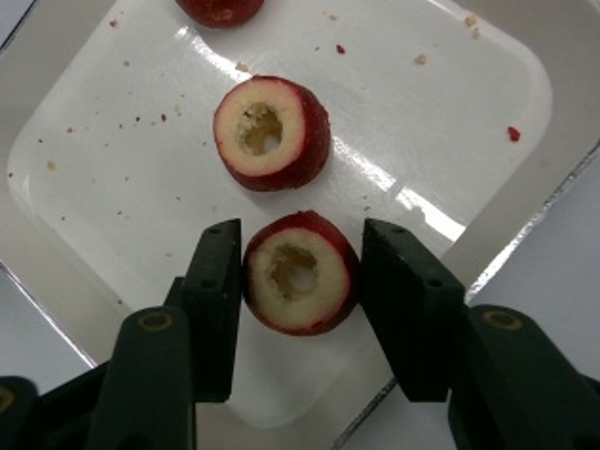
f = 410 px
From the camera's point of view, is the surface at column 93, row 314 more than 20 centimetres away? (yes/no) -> No.
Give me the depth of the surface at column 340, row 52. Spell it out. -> Twelve centimetres.
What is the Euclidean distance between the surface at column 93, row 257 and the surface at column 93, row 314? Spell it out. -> Two centimetres.
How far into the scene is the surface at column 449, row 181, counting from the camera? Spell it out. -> Eleven centimetres.
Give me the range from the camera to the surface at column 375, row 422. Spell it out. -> Twelve centimetres.
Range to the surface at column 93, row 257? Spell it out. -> Thirteen centimetres.
